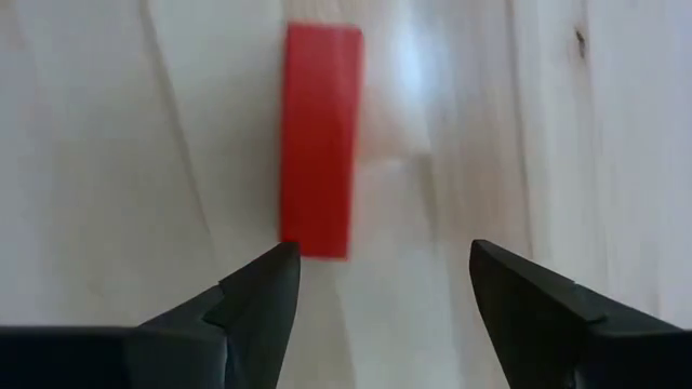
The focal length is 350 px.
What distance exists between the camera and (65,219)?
0.128 metres

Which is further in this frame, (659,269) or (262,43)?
(659,269)

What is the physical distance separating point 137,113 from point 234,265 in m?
0.064

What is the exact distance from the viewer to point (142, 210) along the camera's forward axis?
0.128 m

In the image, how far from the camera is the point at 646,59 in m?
0.125

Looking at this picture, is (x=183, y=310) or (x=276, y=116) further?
(x=276, y=116)

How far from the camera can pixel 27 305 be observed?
0.133m

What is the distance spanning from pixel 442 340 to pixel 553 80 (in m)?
0.108

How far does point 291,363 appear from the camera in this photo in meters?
0.143

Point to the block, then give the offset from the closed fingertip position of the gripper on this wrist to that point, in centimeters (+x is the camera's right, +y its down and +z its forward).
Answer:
(320, 141), offset (-2.0, -3.6, 0.1)

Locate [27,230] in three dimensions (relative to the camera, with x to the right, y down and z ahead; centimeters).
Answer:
(-11.8, 1.3, 12.8)

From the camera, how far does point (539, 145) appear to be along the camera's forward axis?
5.09 inches

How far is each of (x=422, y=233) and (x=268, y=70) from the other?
0.081 meters

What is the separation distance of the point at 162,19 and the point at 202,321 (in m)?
0.104

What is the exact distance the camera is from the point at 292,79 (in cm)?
10.7

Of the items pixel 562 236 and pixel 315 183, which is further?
pixel 562 236

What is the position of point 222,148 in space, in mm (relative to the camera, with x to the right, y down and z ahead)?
(-45, -17, 125)

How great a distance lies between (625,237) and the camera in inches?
5.44
